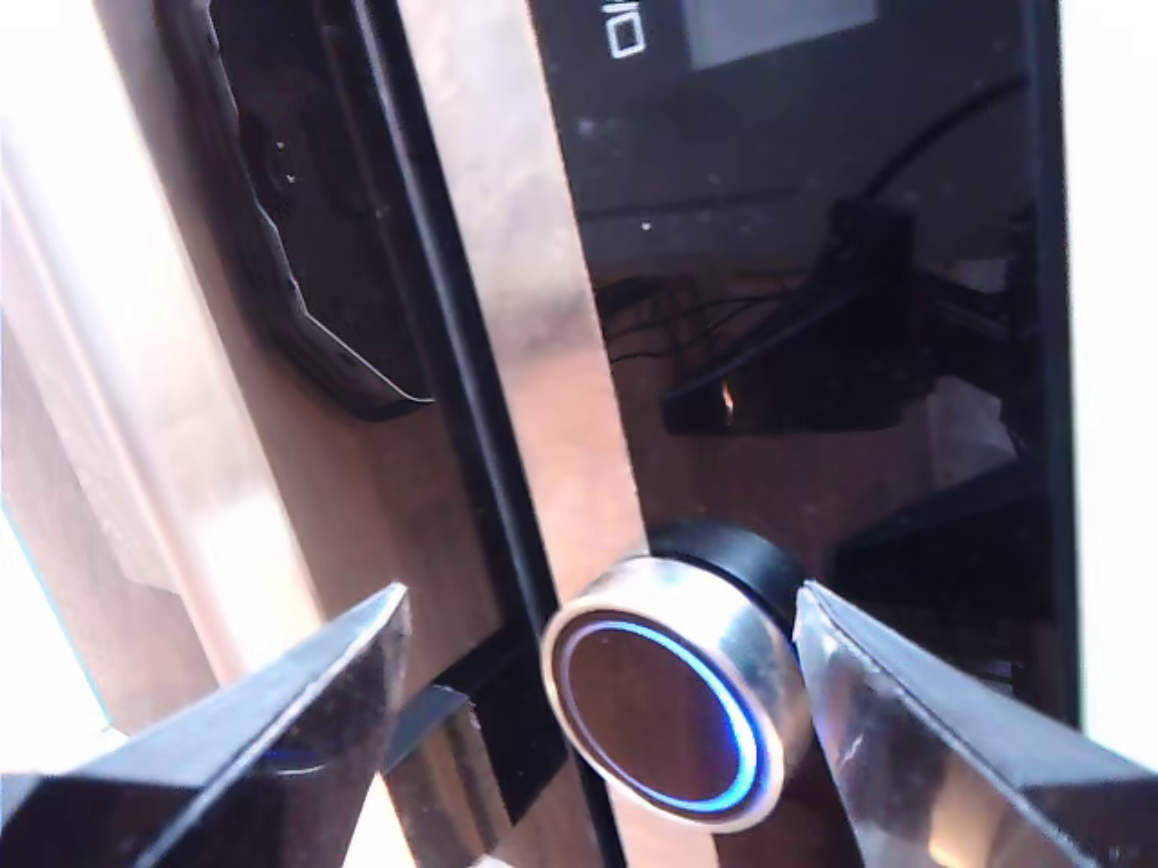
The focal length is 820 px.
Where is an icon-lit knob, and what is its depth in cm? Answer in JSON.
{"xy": [670, 660], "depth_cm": 14.1}
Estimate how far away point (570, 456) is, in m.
0.154
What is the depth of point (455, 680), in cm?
21.1
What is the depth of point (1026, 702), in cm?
12.5
